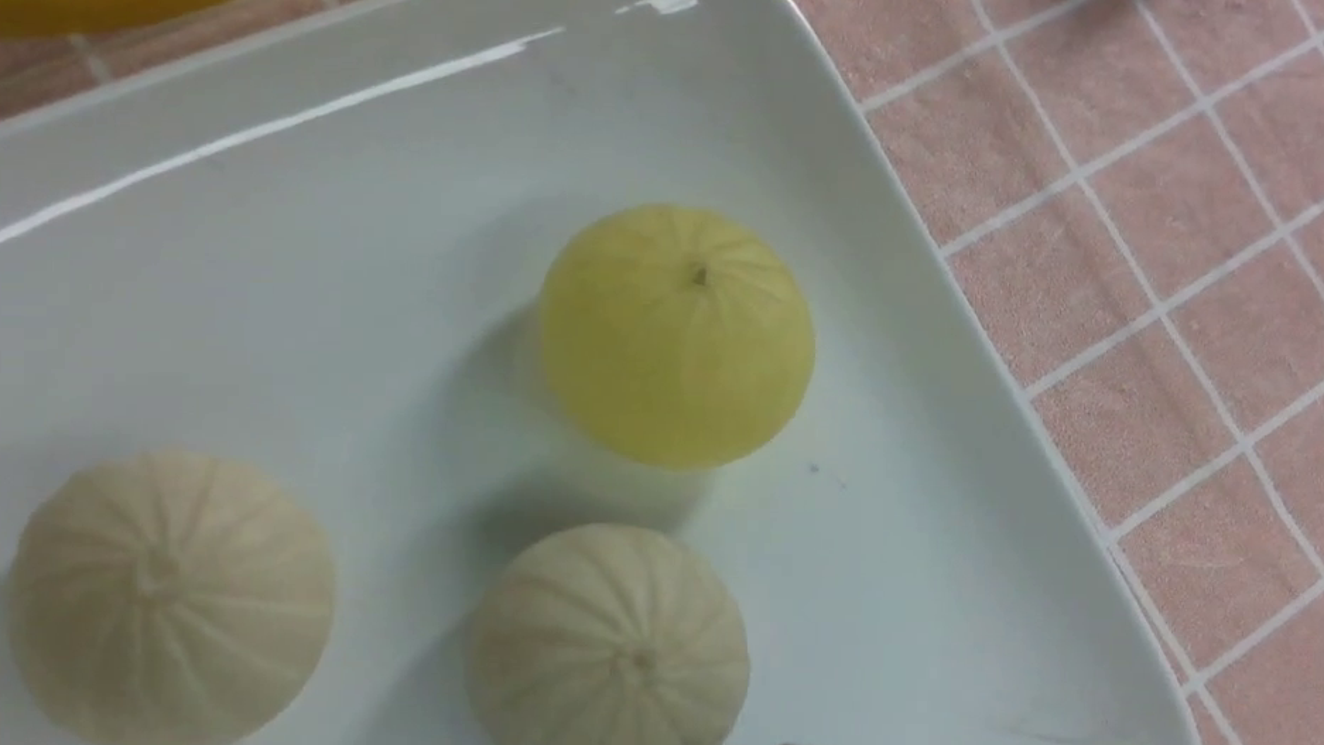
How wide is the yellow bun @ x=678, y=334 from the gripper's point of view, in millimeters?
roughly 54 millimeters
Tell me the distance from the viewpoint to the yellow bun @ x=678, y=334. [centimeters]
roughly 23.4 centimeters
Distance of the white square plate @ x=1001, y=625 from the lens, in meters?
roughly 0.280 meters
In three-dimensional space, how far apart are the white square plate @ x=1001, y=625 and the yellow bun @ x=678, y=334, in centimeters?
roughly 10.1 centimeters
